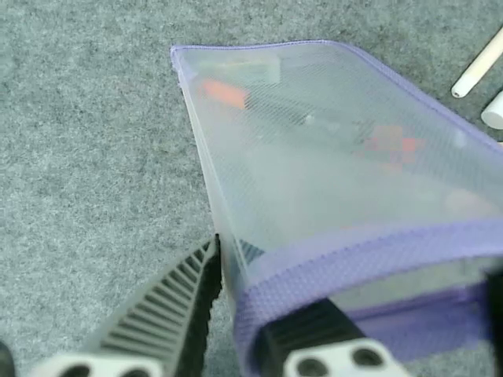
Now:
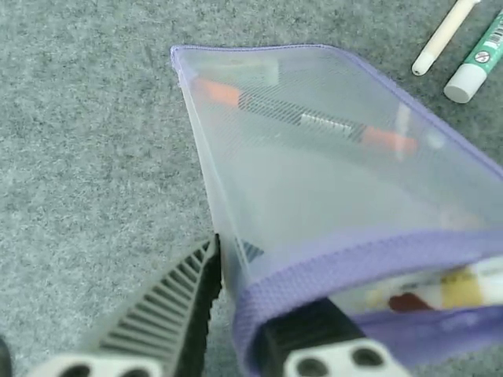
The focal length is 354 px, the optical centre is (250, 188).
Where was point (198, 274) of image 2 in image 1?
on the gripper
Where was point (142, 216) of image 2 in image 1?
[171, 212]
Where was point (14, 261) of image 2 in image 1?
[41, 245]
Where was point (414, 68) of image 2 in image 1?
[454, 90]
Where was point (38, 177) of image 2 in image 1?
[73, 164]
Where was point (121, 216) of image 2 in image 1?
[151, 210]
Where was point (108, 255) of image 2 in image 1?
[133, 248]
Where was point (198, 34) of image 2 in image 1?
[243, 38]
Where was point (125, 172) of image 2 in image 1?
[159, 167]
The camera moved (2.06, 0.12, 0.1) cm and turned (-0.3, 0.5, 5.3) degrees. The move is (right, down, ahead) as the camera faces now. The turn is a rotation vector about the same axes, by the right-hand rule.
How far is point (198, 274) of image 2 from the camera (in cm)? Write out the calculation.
Same point in image 1: it moves with the camera, so can't triangulate
Estimated depth ~ 10.8 cm
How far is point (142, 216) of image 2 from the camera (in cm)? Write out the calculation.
Same point in image 1: (171, 212)
Lens distortion: small
With the camera's turn undone = (171, 212) rotated by (0.3, -0.5, -5.3) degrees = (170, 218)
Shift in x = 170 - 142 = 28 px
Pixels from centre = 170 - 250 = -80 px
Depth = (focal length * move right - pixels from centre * move ahead) / shift = (354 * 2.06 - (-80) * 0.1) / 28 = (729.24 - (-8)) / 28 = 737.24 / 28 = 26.3 cm
